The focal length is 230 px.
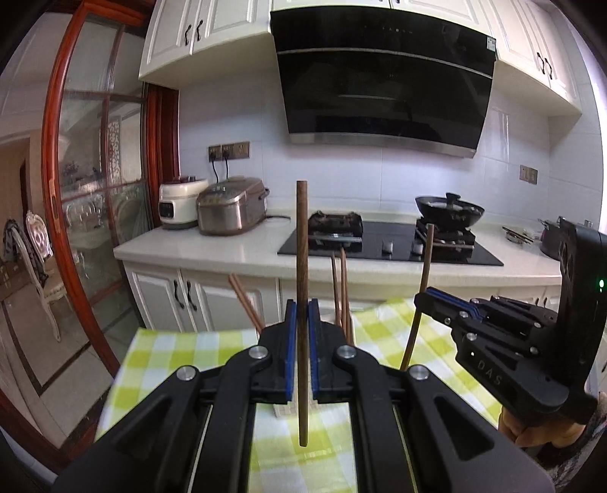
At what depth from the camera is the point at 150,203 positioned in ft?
3.845

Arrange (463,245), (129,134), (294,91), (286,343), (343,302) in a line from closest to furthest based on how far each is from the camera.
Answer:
(286,343) < (343,302) < (463,245) < (294,91) < (129,134)

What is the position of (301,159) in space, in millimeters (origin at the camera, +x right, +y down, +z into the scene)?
(-8, -447, 1108)

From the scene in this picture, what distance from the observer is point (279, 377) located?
0.071m

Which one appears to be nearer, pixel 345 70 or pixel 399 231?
pixel 345 70

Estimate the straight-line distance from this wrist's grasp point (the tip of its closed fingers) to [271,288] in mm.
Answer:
597

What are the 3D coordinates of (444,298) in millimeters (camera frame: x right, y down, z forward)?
(112, 39, 159)

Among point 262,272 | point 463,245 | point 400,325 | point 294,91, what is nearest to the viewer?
point 400,325

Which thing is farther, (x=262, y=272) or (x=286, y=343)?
(x=262, y=272)

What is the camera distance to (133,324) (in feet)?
3.529

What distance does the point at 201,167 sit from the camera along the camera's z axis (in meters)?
1.209

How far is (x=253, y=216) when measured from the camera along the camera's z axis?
3.170 feet

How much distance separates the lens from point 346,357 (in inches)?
2.84

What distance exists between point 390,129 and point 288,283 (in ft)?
2.519

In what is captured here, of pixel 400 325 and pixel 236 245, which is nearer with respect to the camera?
pixel 400 325

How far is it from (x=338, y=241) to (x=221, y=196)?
47.3 centimetres

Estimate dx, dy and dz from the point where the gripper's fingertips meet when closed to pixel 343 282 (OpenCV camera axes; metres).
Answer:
(0.061, 0.014, 0.217)

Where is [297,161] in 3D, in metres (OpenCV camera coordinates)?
(-0.023, -0.440, 1.112)

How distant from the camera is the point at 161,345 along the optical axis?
0.445m

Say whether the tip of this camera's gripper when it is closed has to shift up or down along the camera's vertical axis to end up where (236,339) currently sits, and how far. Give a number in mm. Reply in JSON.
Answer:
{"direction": "down", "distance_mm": 171}

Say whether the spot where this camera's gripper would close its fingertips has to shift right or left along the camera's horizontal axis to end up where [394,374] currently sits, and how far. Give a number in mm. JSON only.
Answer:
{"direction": "right", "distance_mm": 33}

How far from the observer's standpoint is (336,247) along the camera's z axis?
76.0 cm

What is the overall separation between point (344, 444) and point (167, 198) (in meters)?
1.115

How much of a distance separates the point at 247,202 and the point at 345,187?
49.3cm

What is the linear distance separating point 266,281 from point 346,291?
0.400m

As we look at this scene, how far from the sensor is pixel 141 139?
101.9cm

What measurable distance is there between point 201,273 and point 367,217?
796mm
